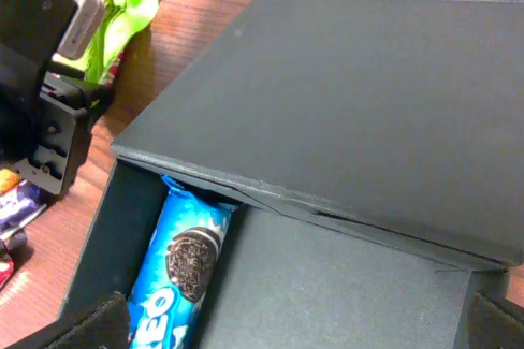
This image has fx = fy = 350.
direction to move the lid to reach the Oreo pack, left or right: left
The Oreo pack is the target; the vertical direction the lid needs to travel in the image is down.
